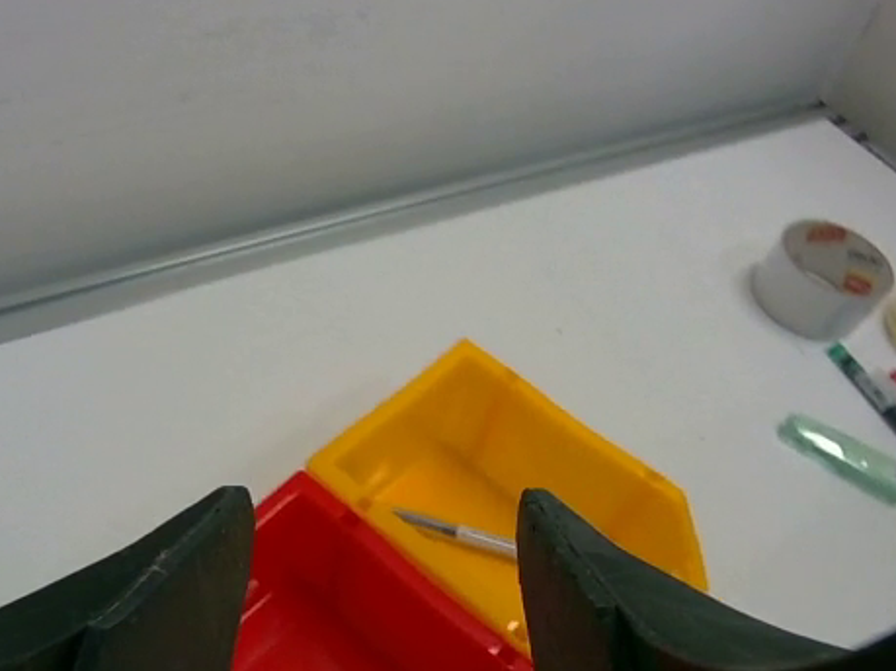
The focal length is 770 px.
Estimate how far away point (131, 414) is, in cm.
44.1
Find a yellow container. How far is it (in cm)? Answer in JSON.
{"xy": [451, 449], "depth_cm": 45.0}
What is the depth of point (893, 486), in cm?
47.1
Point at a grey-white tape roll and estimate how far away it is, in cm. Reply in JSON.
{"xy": [799, 272], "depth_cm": 53.3}
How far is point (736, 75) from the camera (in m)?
0.724
